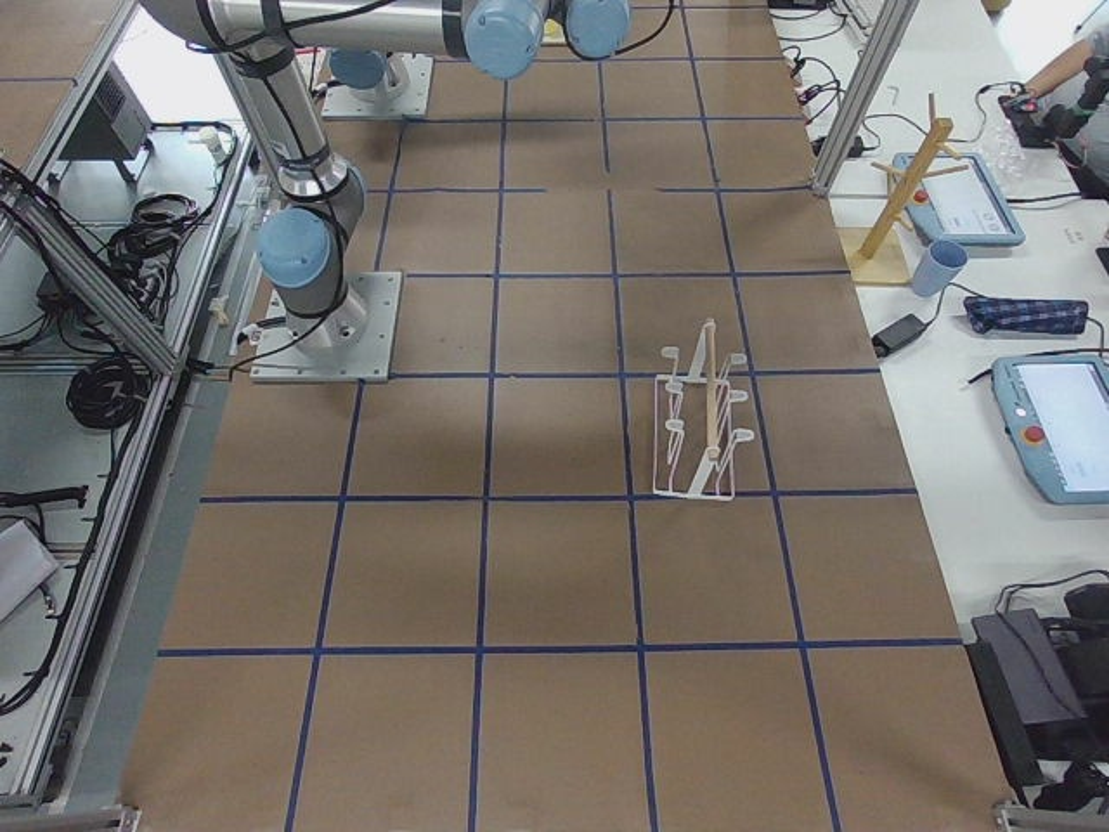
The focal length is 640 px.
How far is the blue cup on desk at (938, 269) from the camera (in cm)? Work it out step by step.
Opposite edges: (923, 295), (954, 243)
Actual size ≈ 12.0 cm
Size in the image = √((954 − 923)² + (295 − 243)²) = 61 px
Distance = focal length × actual size / size in the image = 640 × 12.0 / 61 = 125.9 cm
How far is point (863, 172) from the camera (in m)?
1.546
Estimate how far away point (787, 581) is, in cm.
99.0
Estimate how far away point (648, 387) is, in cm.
116.7
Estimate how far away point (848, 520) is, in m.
1.034
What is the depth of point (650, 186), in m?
1.429
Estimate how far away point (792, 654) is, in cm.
93.9
